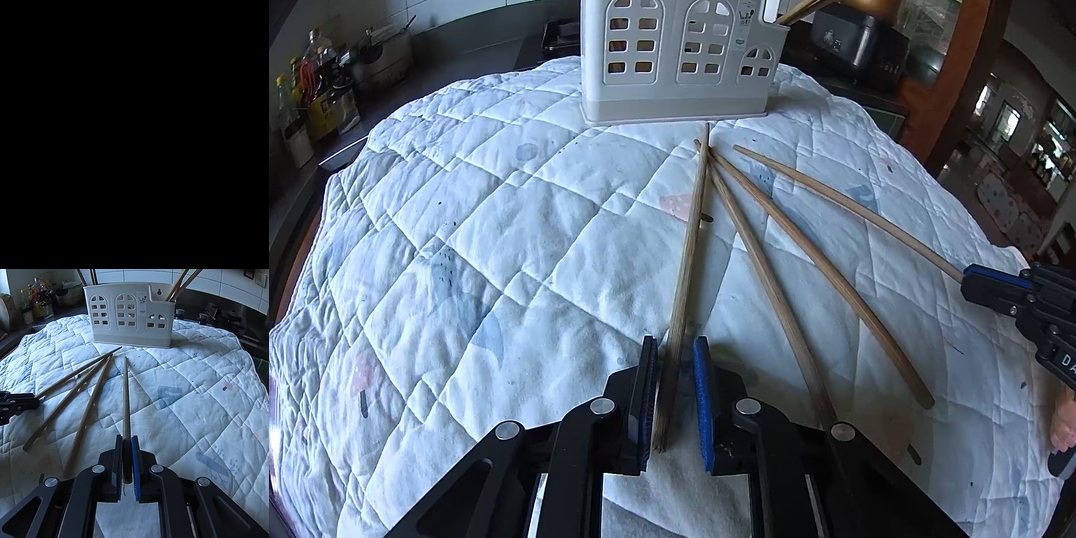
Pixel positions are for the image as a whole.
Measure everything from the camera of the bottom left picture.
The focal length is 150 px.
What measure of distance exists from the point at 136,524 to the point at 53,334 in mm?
529

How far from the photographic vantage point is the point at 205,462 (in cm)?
14.9

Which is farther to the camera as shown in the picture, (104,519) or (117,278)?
(117,278)

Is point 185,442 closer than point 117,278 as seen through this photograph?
Yes

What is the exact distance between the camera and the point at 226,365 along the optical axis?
0.909 feet

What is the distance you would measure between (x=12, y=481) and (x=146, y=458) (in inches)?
6.51

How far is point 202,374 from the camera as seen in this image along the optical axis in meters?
0.254

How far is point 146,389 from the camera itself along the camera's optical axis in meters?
0.227

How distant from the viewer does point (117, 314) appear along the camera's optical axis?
10.81 inches

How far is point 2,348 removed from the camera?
478 mm

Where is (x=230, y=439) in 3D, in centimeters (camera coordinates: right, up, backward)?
(12.6, -4.7, -16.5)

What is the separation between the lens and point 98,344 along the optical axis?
33.1 cm

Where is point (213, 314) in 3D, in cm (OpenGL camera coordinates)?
(40.8, 43.8, -59.0)

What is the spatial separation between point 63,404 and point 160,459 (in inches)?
5.94

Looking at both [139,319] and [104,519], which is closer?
[104,519]

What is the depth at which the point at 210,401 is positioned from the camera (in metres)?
0.209

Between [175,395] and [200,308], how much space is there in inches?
34.40
